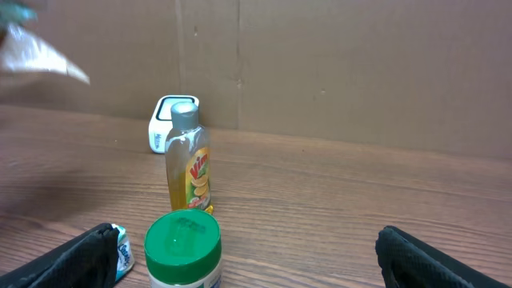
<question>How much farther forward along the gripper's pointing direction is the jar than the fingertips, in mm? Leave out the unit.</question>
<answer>89</answer>
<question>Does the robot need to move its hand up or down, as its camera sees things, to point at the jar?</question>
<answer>down</answer>
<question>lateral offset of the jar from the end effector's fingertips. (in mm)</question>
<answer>left by 60</answer>
